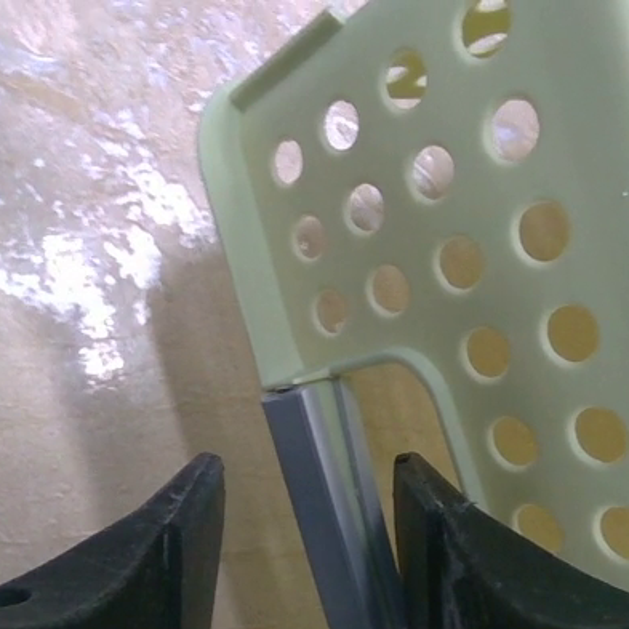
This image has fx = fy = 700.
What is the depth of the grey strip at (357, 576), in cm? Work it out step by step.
True span ≈ 1.5 cm
Endpoints: (317, 588), (394, 565)
Span in the image = √((394 - 317)² + (588 - 565)²) = 80 px
Depth = focal length · true span / span in the image = 700 · 1.5 / 80 = 13.1 cm
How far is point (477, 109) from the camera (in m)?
0.102
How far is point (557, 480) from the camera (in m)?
0.107
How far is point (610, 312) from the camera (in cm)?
9.7
